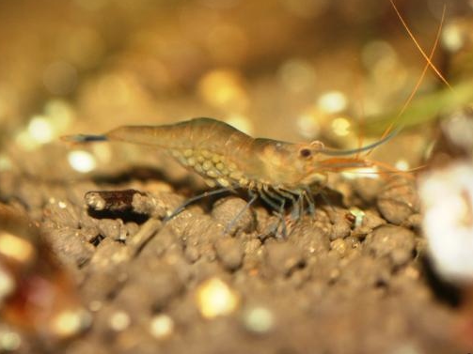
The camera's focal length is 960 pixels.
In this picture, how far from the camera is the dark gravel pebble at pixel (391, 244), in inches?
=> 3.1 inches
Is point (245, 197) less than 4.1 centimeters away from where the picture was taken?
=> no
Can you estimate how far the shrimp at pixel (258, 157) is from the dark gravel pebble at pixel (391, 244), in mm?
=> 17 millimeters
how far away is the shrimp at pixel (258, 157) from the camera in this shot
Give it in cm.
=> 9.0 centimeters
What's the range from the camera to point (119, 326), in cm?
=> 7.1 centimeters
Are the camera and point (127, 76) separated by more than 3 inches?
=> yes
